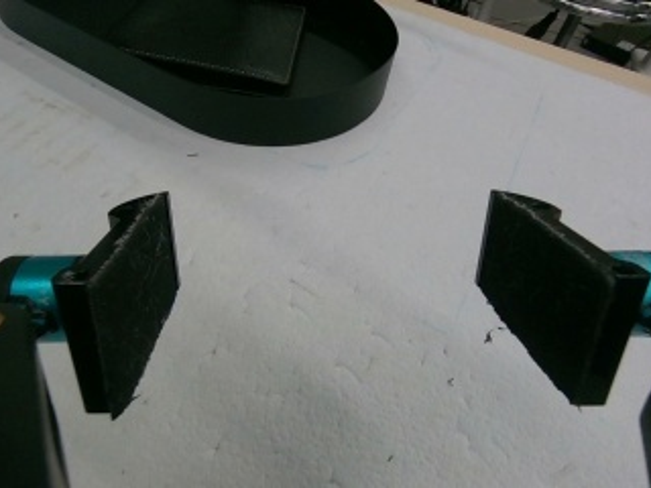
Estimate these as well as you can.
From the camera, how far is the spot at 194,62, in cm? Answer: 24.5 cm
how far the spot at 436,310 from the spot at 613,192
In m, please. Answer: 0.136 m
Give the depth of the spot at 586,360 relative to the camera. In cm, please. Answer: 8.1 cm
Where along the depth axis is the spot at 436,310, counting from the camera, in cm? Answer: 18.4 cm
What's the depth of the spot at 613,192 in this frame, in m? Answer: 0.246 m
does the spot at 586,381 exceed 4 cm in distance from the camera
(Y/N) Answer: Y
